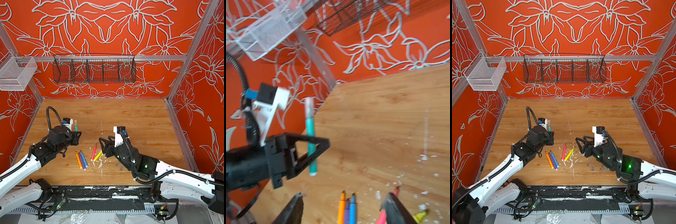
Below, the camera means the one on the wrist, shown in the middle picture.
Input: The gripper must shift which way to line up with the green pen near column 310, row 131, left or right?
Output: left
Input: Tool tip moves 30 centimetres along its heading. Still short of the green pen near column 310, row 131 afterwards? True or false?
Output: false
